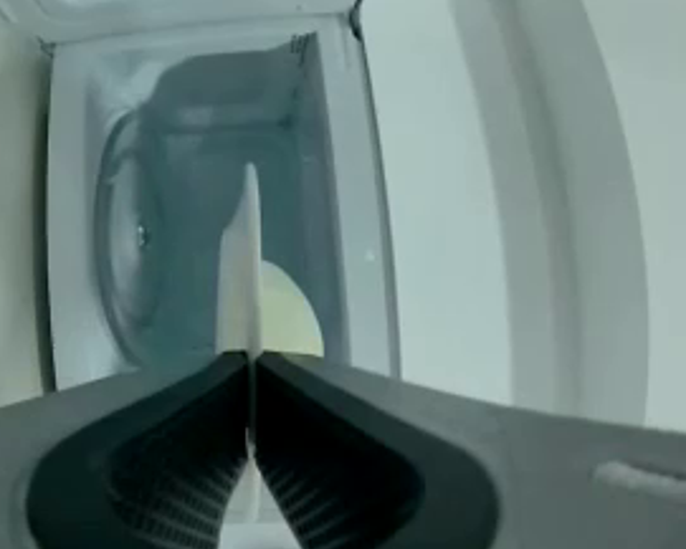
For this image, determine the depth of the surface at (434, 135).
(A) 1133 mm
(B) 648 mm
B
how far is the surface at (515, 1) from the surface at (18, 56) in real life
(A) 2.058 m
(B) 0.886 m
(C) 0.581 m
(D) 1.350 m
B
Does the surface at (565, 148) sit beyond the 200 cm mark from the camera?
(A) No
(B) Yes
A
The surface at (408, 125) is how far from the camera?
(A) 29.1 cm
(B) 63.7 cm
B
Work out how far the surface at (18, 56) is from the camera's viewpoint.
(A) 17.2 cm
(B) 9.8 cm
A
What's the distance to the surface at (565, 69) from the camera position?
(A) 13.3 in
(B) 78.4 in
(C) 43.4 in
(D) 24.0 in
D
